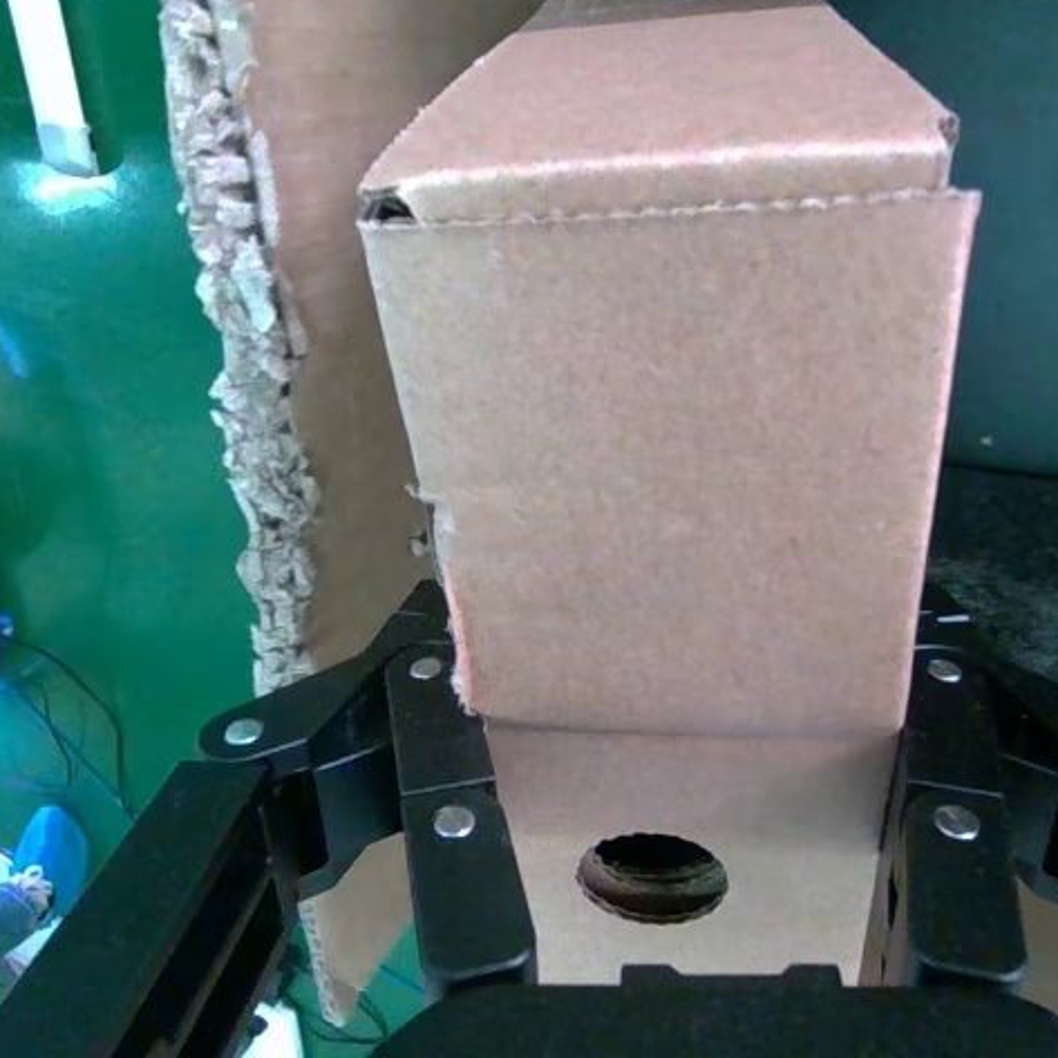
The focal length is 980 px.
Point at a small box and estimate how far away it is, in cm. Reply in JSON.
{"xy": [672, 455], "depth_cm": 10.2}
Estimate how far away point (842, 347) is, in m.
0.094
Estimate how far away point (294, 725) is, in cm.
11.9
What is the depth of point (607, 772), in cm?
12.7
